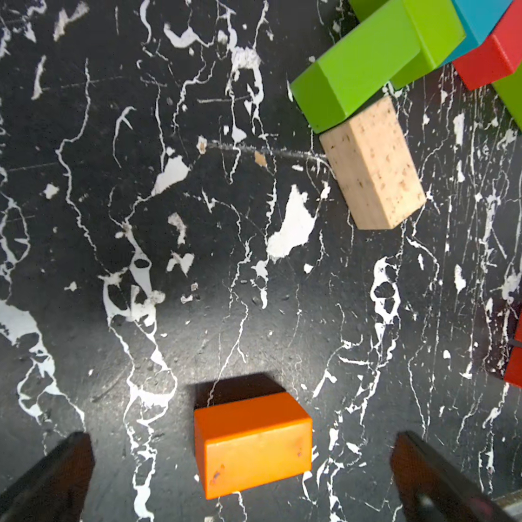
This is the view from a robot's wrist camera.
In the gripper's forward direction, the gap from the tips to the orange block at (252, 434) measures 0.041 m.
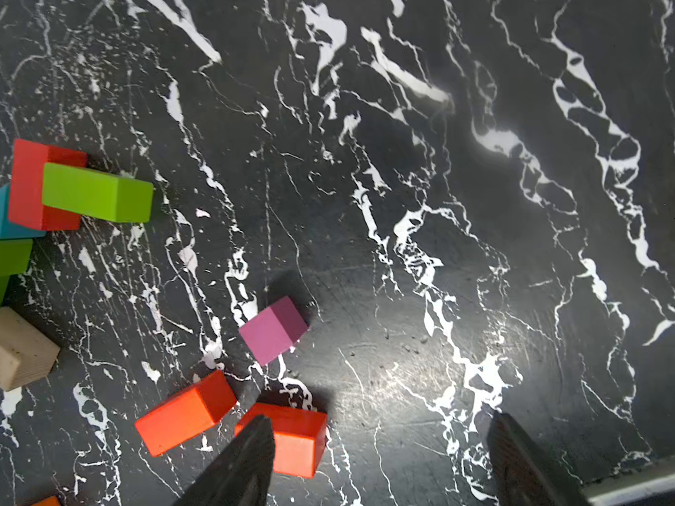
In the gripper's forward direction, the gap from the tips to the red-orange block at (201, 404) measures 0.095 m.
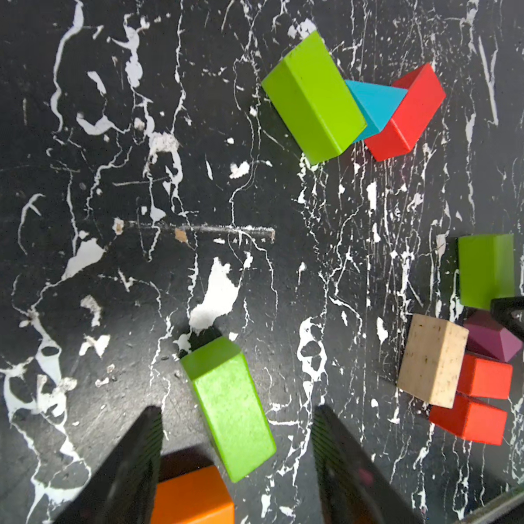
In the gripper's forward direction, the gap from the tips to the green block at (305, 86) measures 0.122 m.
